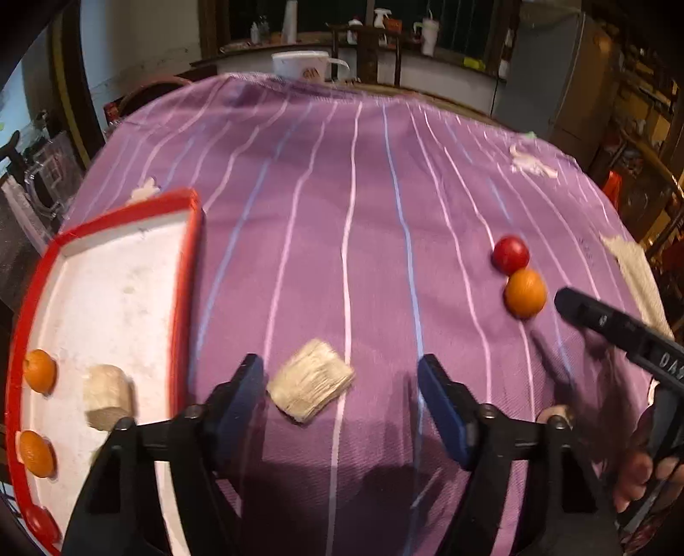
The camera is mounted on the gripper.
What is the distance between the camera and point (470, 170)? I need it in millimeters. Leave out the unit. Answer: 278
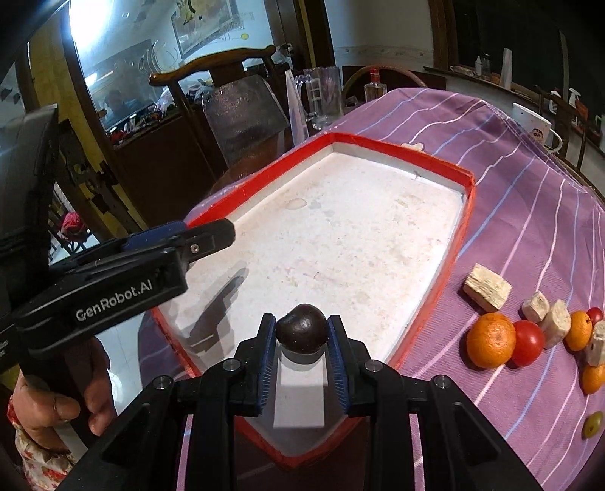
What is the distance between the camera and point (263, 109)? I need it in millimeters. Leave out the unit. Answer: 580
